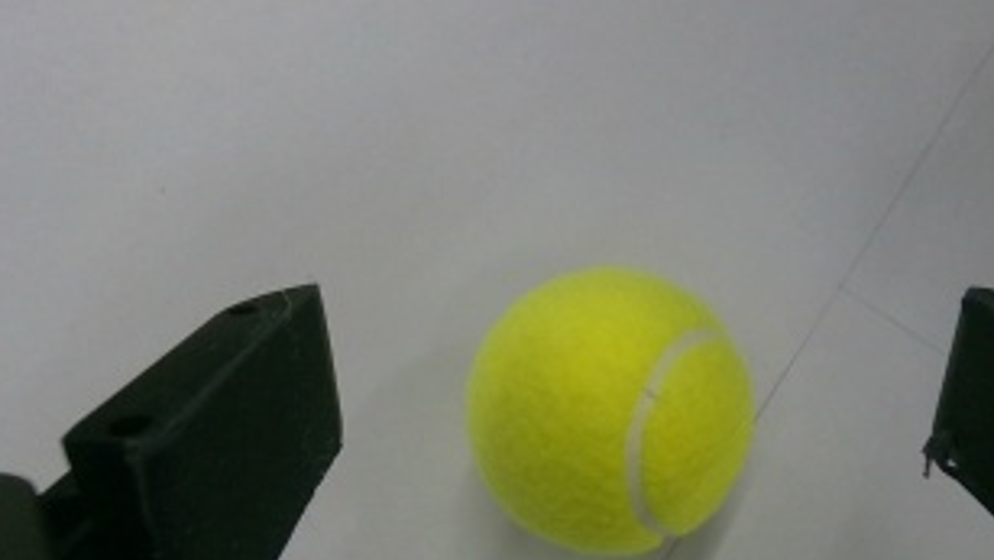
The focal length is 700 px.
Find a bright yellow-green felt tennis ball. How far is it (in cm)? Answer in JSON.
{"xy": [610, 383], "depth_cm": 13.6}
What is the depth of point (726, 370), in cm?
15.0
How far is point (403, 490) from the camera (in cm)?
18.6
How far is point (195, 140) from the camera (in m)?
0.223
